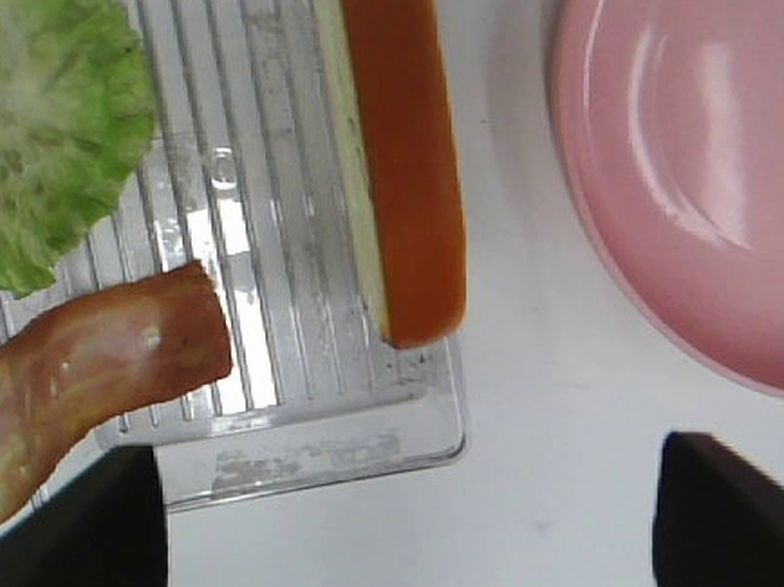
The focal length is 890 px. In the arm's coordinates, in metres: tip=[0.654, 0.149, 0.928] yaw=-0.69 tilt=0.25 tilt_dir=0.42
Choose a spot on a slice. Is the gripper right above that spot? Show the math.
Slice: pixel (116, 351)
Spot straight below the gripper: (332, 278)
Gap right in the image ≈ -0.073 m
Gap up in the image ≈ -0.024 m
Image right, in the arm's axes = (cos(yaw), sin(yaw)) = (cos(-0.69), sin(-0.69)) = (0.771, -0.637)
Image up, in the arm's axes = (-sin(yaw), cos(yaw)) = (0.637, 0.771)
Move = gap right · image right + gap up · image up = -0.073 · (0.771, -0.637) + (-0.024) · (0.637, 0.771) = (-0.072, 0.028) m
Target = tip + move = (0.654, 0.149) + (-0.072, 0.028) = (0.582, 0.177) m
Length of the move = √((-0.072)² + 0.028²) = 0.077 m
Lined up (within 0.02 m)? 0.077 ≥ 0.02, so no
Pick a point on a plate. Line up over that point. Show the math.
Plate: pixel (772, 49)
Spot straight below the gripper: (332, 278)
Gap right in the image ≈ 0.155 m
Gap up in the image ≈ 0.082 m
Image right, in the arm's axes = (cos(yaw), sin(yaw)) = (cos(-0.69), sin(-0.69)) = (0.771, -0.637)
Image up, in the arm's axes = (-sin(yaw), cos(yaw)) = (0.637, 0.771)
Move = gap right · image right + gap up · image up = 0.155 · (0.771, -0.637) + 0.082 · (0.637, 0.771) = (0.172, -0.036) m
Target = tip + move = (0.654, 0.149) + (0.172, -0.036) = (0.826, 0.113) m
Length of the move = √(0.172² + (-0.036)²) = 0.176 m
Already lined up (within 0.02 m)? 0.176 ≥ 0.02, so no
